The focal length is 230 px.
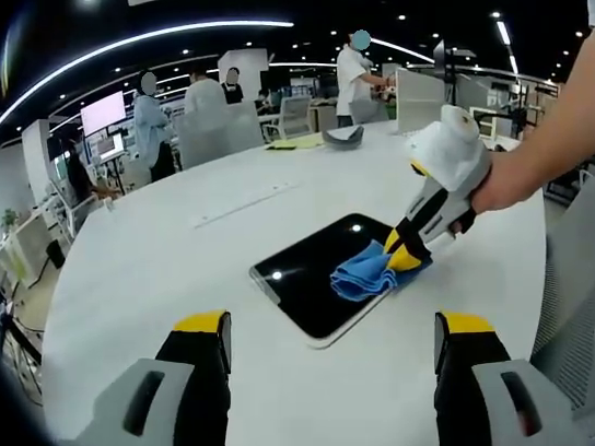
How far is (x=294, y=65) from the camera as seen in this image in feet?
17.155

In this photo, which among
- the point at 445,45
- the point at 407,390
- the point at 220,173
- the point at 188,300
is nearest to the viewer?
the point at 407,390

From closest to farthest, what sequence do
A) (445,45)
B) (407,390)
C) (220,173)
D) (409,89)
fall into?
(407,390) < (220,173) < (409,89) < (445,45)

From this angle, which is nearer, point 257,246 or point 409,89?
point 257,246

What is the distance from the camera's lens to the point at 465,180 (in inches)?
6.73

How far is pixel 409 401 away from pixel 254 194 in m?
0.543

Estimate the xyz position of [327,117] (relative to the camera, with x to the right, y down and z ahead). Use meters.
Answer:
(0.543, -2.034, 4.119)

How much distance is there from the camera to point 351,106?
4.920ft

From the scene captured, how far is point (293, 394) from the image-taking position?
17.3cm

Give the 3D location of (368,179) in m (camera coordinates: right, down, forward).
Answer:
(0.182, -0.112, 0.574)

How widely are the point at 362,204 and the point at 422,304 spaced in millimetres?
266

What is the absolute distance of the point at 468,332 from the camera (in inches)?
2.64

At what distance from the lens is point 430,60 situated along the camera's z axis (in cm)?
423.4

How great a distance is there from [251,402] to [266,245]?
256 mm

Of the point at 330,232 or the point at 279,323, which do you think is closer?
the point at 279,323

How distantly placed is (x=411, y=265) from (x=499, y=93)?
268.70 inches

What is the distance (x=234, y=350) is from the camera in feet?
0.726

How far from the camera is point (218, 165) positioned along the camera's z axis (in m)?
0.903

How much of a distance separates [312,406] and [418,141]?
0.270 m

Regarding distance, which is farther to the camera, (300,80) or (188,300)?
(300,80)

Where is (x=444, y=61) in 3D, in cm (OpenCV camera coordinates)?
(129.5, -148.2, 140.6)

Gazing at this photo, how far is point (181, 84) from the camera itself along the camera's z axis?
16.127 feet

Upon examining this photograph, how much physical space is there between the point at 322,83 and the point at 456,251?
5960mm
